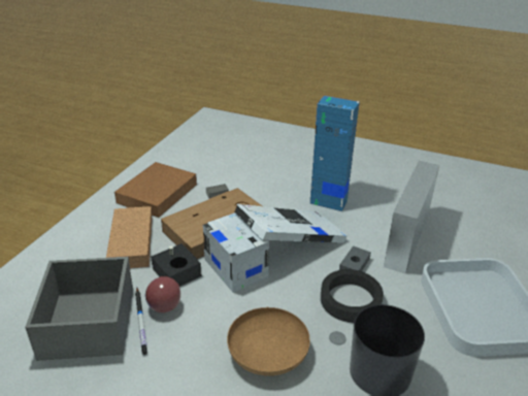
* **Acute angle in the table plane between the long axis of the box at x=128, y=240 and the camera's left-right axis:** 82°
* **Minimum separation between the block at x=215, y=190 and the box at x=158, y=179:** 3 centimetres
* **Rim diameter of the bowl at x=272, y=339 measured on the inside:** 12 centimetres
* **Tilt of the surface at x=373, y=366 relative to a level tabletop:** 88°
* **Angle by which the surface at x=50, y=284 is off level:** 89°
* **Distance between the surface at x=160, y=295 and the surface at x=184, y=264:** 12 centimetres
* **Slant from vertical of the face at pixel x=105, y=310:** 90°
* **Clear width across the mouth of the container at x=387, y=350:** 9 centimetres
